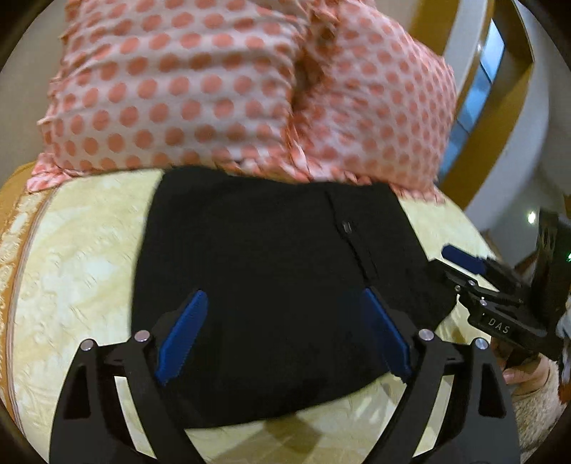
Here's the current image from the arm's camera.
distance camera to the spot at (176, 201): 18.3 centimetres.
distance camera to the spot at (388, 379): 15.0 centimetres.
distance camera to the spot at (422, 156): 38.2 centimetres.
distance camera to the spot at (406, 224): 26.5 centimetres.
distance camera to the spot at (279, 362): 12.5 centimetres.
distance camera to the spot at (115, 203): 20.4 centimetres.
